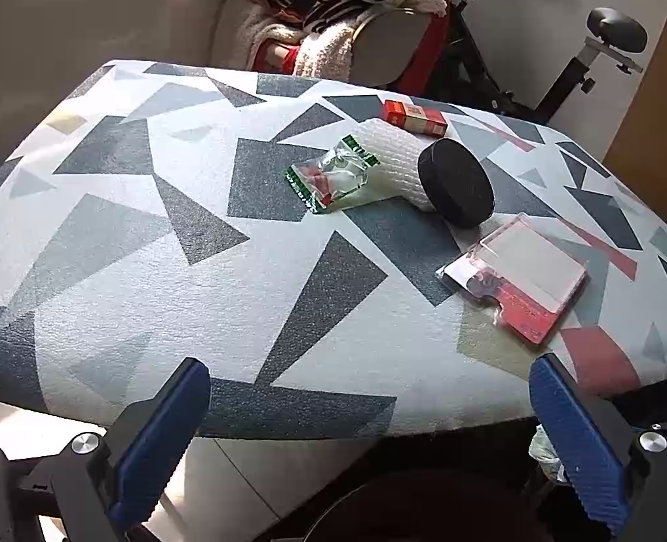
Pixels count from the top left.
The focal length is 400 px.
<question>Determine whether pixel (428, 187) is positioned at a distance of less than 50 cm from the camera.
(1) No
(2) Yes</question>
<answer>(2)</answer>
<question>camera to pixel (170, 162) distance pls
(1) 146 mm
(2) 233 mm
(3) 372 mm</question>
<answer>(3)</answer>
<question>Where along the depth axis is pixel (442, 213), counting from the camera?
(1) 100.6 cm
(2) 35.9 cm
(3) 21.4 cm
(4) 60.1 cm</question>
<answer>(2)</answer>
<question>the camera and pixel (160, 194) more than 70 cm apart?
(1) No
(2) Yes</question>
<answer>(1)</answer>
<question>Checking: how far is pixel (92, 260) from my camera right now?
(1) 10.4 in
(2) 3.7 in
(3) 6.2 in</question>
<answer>(1)</answer>
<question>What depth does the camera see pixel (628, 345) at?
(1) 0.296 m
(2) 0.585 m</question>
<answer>(1)</answer>
